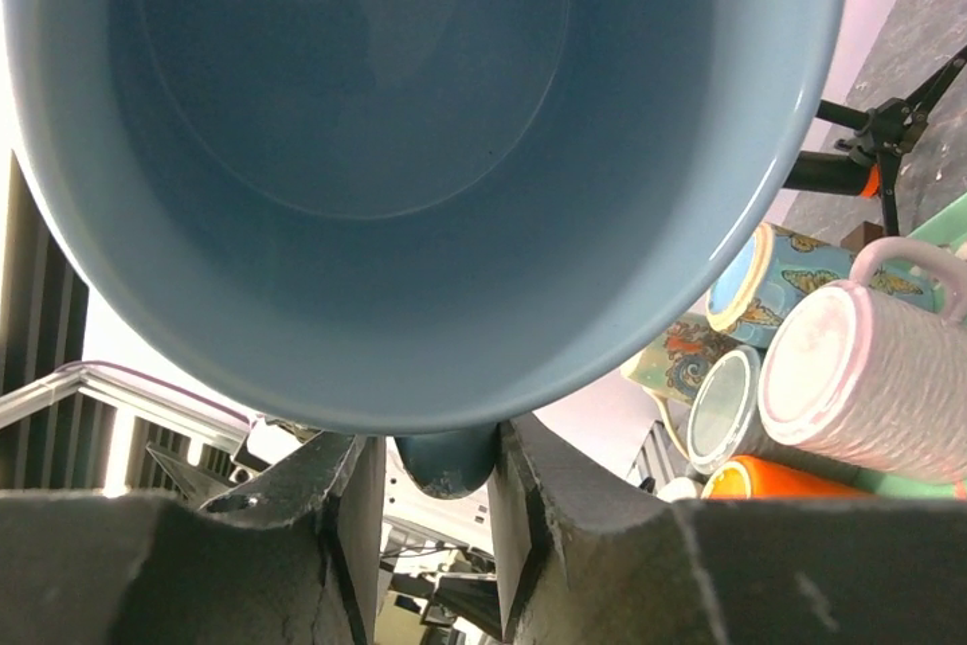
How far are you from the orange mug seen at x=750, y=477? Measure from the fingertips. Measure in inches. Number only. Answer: 11.4
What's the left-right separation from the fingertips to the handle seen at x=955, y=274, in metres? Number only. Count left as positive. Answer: -0.295
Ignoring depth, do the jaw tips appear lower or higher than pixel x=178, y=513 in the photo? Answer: higher
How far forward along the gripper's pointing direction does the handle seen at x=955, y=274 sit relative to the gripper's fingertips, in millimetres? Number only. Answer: 149
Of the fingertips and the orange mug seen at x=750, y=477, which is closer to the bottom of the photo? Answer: the orange mug seen at x=750, y=477
